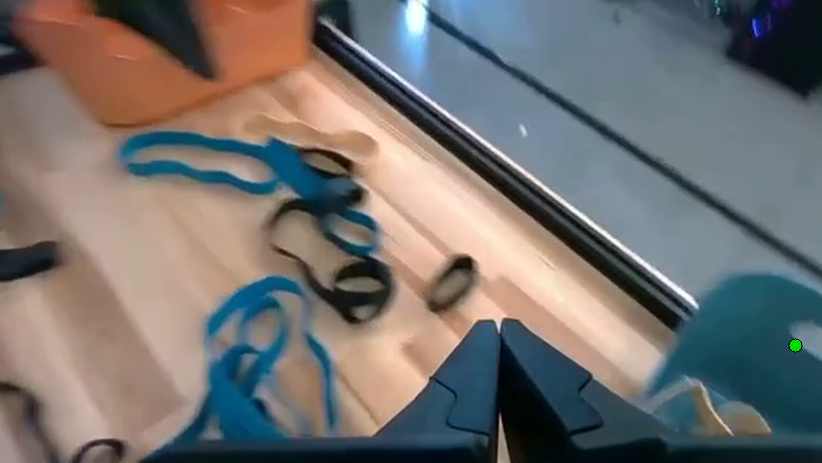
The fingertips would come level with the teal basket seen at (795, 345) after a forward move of seventeen centimetres.
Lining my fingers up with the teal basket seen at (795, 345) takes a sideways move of twenty-one centimetres right.
